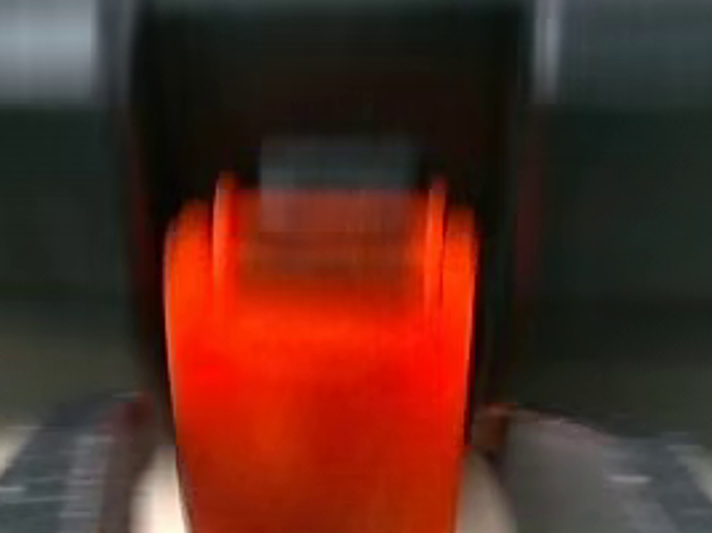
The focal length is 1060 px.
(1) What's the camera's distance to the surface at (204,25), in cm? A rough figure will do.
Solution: 10cm
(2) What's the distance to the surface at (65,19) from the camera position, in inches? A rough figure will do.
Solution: 4in
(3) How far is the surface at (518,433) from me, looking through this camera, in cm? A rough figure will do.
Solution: 10cm
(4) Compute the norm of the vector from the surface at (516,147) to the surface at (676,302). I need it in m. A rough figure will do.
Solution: 0.02m
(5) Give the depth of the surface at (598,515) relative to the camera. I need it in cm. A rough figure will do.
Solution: 8cm
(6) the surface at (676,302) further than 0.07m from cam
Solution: Yes
